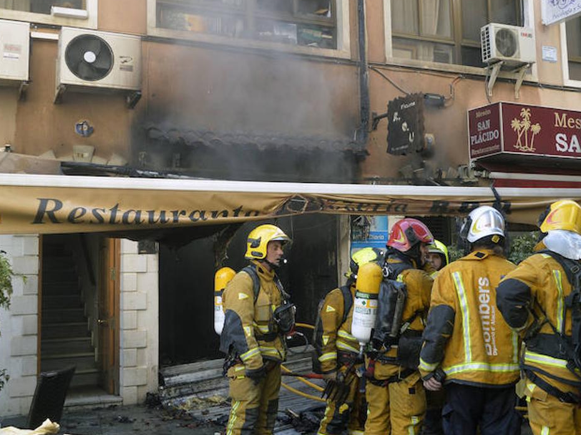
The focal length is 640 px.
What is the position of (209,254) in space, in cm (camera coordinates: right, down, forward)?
(-135, 62, 1065)

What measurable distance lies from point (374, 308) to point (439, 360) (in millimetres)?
643

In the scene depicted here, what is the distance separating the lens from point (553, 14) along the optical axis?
11285 mm

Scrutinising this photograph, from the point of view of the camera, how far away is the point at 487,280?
452cm

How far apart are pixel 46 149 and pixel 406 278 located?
5207 millimetres

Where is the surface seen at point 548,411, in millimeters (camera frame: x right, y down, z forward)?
(1565, 1180, 3940)

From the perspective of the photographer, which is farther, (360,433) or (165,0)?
(165,0)

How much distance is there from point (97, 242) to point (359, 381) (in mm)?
5672

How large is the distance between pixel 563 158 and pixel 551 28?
2714 mm

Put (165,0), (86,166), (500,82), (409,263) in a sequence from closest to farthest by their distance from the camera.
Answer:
(409,263) < (86,166) < (165,0) < (500,82)

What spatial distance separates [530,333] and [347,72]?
22.1ft

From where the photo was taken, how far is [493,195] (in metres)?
5.68

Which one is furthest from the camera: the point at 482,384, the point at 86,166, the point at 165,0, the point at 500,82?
the point at 500,82

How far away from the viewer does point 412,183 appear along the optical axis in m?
10.2

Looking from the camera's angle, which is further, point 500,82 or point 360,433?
point 500,82

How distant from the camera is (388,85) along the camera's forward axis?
1030 cm

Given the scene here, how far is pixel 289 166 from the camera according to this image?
9439 mm

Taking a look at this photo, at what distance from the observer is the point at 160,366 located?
9.36m

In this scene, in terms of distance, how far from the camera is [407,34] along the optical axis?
10.8 meters

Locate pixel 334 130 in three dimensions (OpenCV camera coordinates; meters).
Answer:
(0.69, -1.36, 9.89)

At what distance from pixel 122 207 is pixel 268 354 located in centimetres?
187

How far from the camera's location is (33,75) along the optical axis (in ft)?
26.6

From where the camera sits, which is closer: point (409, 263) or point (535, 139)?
point (409, 263)
